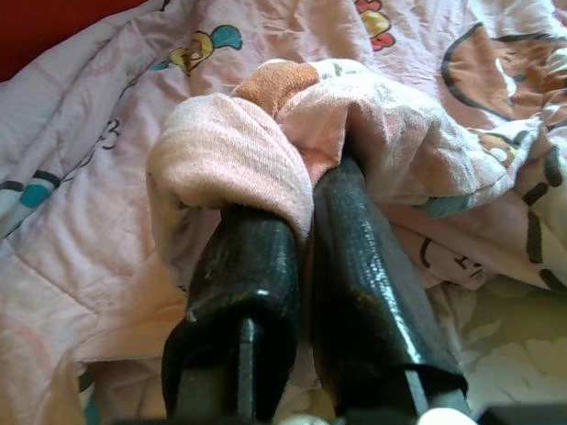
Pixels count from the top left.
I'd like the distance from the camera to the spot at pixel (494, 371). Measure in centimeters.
around 28.9 centimeters
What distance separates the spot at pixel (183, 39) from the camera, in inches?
around 19.9 inches
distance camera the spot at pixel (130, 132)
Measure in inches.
around 16.5 inches
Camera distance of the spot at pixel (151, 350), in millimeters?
around 238 millimeters
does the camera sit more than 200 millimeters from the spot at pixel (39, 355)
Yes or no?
yes
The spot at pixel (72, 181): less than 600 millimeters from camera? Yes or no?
yes
